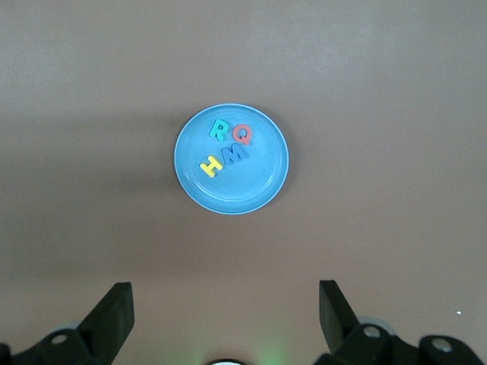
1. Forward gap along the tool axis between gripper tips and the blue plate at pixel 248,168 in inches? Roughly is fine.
Roughly 16 inches.
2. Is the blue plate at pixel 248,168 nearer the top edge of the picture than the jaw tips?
Yes.
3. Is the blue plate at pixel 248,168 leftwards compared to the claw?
no
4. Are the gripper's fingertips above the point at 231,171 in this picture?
No.
